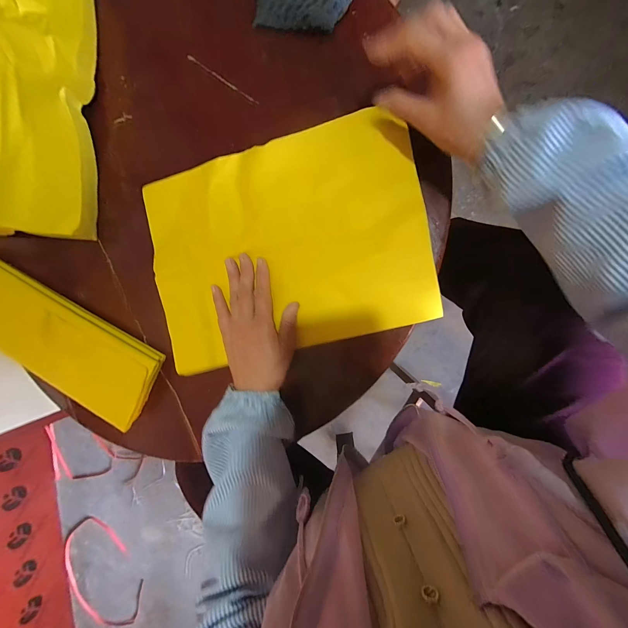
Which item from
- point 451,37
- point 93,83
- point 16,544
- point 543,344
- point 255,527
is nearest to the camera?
point 451,37

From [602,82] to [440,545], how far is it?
4.347ft

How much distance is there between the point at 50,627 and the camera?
101.4 centimetres

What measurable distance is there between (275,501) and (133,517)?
3.664 ft

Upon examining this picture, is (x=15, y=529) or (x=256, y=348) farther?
(x=15, y=529)

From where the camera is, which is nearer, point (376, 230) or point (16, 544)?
point (376, 230)

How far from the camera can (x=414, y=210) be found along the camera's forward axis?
0.327m

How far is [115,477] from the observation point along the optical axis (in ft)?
3.404

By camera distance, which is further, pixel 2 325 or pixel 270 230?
pixel 2 325

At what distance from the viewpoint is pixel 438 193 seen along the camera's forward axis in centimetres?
33.5

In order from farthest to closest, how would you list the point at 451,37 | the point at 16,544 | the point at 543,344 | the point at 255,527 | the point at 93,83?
the point at 16,544 → the point at 93,83 → the point at 543,344 → the point at 255,527 → the point at 451,37

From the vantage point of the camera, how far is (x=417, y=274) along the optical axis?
0.333 m

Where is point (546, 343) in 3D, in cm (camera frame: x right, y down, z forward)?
(27.0, 3.4, 31.6)

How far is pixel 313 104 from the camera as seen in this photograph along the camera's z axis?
1.204 ft

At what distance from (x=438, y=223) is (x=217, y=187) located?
11.38 inches

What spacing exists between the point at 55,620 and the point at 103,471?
0.570 metres

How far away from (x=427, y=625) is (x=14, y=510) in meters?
1.434

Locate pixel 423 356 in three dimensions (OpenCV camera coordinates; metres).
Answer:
(0.347, 0.136, 0.866)

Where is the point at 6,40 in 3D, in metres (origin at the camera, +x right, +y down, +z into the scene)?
(-0.412, -0.365, 0.365)

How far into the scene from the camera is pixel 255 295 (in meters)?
0.349

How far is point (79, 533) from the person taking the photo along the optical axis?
1085mm

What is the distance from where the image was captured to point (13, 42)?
365 millimetres

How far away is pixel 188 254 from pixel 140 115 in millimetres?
231
